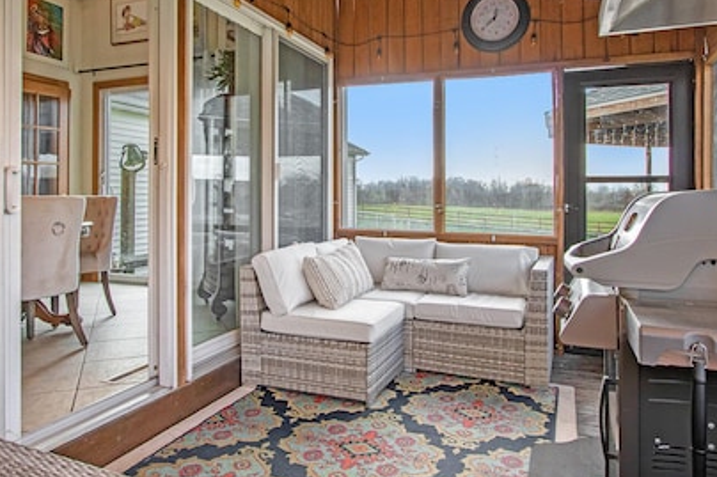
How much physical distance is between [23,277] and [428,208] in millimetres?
2913

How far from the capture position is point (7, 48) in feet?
6.23

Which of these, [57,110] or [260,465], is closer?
[260,465]

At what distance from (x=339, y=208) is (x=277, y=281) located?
5.40ft

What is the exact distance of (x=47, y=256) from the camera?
3.32 metres

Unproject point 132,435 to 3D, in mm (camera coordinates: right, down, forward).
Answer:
(-1028, 884, 2537)

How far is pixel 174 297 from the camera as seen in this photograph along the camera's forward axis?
282 centimetres

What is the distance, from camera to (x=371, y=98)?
4.65m

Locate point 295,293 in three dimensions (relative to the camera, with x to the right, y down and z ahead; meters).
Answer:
(-0.39, 0.33, 3.38)

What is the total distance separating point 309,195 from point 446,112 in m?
1.31

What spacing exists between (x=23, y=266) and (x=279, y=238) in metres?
1.58

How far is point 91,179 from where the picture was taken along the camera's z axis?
5873mm

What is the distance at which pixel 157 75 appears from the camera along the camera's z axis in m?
2.70

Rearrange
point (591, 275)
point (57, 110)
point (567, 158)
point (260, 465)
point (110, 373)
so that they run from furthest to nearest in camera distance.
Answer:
point (57, 110) > point (567, 158) > point (110, 373) > point (260, 465) > point (591, 275)

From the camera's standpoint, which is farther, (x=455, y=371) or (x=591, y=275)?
(x=455, y=371)

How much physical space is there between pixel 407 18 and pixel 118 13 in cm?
309

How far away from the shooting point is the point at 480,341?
3.46m

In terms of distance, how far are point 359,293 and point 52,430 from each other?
2011mm

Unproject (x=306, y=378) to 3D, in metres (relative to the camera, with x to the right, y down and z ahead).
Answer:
(-0.30, 0.80, 3.21)

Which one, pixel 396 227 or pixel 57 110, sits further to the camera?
pixel 57 110

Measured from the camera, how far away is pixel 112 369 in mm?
3275

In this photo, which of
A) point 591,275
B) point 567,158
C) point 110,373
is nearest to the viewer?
point 591,275

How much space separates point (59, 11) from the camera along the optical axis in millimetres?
5369
